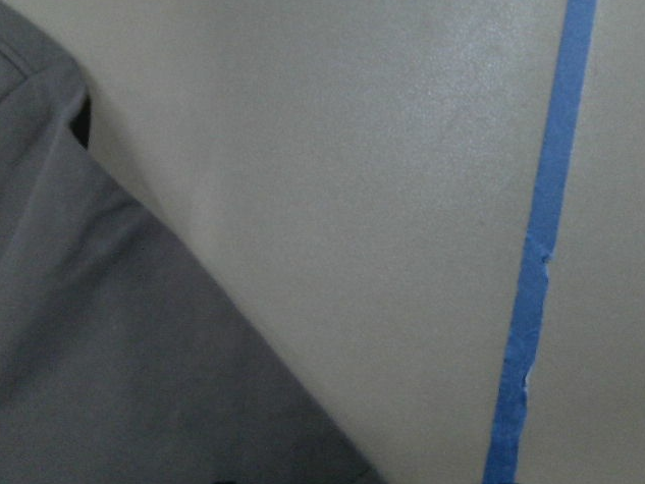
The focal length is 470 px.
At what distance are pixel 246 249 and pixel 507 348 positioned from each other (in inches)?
3.75

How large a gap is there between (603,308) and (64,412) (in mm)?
187

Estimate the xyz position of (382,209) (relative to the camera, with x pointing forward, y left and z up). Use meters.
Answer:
(0.165, -0.021, 0.011)

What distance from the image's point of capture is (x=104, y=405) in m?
0.164

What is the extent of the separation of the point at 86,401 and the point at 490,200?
0.515 feet

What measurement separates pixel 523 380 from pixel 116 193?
15.5cm

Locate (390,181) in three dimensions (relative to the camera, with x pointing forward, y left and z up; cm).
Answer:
(16.5, -2.4, 2.1)

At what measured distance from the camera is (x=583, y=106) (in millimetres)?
164

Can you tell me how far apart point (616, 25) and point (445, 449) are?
6.28 inches

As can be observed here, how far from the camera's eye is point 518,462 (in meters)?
0.153

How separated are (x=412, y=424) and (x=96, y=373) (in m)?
0.110

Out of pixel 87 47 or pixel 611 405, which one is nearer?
pixel 611 405

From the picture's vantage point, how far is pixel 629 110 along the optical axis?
0.163 metres

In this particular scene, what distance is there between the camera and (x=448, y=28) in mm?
170

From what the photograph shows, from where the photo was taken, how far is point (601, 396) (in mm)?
154

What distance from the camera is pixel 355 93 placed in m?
0.169

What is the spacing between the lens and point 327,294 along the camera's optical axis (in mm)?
163

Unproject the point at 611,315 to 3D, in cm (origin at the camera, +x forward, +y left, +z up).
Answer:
(15.6, -9.6, -2.4)

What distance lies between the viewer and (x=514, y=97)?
0.166 metres
